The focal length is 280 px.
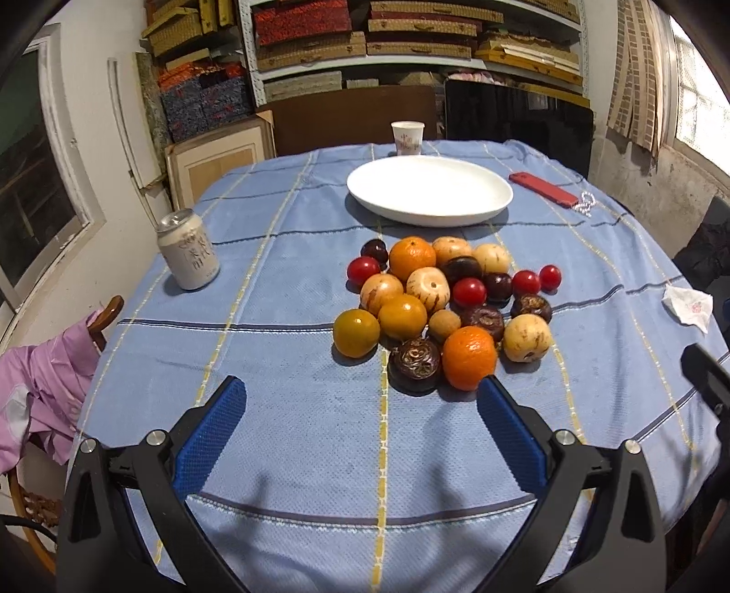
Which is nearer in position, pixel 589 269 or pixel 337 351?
pixel 337 351

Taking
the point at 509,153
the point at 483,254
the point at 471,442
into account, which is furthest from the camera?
the point at 509,153

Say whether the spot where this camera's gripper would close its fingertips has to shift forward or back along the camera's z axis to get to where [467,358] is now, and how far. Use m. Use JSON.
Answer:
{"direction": "forward", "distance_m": 0.042}

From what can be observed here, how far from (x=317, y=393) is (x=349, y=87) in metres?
1.45

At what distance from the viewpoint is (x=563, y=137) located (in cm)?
107.6

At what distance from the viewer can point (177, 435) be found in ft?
0.21

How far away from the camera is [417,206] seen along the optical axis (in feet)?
1.28

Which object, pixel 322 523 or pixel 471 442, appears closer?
pixel 322 523

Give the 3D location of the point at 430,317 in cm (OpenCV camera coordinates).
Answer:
(5.9, 1.5, 23.5)

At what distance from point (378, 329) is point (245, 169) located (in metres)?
0.64

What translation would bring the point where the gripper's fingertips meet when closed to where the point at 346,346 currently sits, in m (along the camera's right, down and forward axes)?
(-0.010, 0.000, 0.082)

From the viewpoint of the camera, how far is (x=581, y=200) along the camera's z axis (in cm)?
40.6

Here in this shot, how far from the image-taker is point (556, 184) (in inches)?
18.10

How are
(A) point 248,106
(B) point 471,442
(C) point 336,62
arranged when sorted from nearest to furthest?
(B) point 471,442
(C) point 336,62
(A) point 248,106

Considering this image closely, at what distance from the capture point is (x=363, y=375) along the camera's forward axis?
0.703 ft

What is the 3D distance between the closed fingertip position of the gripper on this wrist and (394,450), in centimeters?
7.9

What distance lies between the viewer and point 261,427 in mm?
186

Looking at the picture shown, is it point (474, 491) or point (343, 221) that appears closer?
point (474, 491)

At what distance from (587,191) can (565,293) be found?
0.38 m

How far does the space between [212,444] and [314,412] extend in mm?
126

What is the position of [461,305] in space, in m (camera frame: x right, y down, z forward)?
(0.091, 0.005, 0.242)

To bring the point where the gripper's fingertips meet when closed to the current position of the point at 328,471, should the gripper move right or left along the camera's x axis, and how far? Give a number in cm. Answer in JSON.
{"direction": "left", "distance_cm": 2.1}

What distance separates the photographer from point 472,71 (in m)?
1.02

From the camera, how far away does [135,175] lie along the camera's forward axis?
981mm

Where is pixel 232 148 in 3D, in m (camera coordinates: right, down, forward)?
(-0.646, -0.771, 1.161)

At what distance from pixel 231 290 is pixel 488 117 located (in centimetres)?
142.1

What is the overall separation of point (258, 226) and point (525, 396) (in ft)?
1.34
